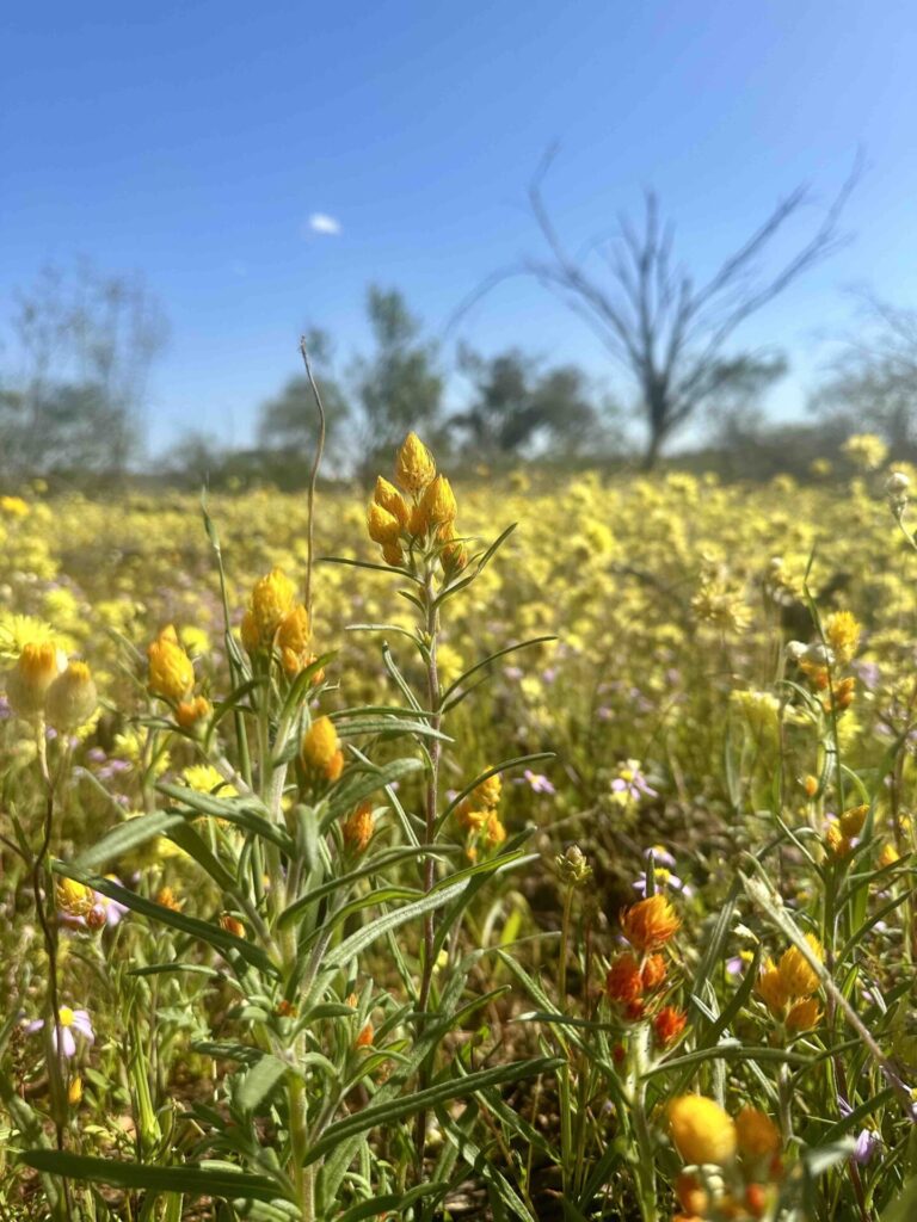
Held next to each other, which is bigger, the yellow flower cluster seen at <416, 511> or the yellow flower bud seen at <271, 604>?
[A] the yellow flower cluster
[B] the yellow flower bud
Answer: A
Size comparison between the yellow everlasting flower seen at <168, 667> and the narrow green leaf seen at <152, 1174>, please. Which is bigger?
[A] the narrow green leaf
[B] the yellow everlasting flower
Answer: A
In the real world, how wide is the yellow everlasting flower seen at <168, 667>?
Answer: 1.0 centimeters
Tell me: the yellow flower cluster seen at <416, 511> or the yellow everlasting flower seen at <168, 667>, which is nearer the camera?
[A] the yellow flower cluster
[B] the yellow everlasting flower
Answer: B
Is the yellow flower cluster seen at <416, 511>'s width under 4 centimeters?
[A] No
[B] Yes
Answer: B
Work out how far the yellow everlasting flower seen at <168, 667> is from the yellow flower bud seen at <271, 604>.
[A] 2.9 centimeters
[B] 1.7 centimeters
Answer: A
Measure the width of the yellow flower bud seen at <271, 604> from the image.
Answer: 1.0 centimeters
